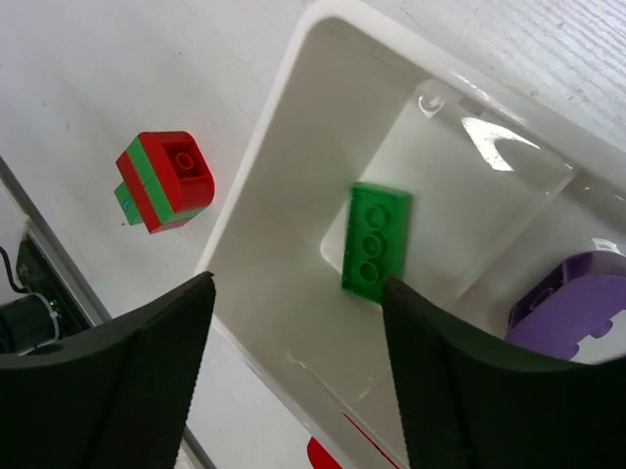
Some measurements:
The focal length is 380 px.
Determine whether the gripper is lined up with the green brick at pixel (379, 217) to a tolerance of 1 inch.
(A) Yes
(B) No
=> B
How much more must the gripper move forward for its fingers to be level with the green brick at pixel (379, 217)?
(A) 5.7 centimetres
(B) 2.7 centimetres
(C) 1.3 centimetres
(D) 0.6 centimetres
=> A
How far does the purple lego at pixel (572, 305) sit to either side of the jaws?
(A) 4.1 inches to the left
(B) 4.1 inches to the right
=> B
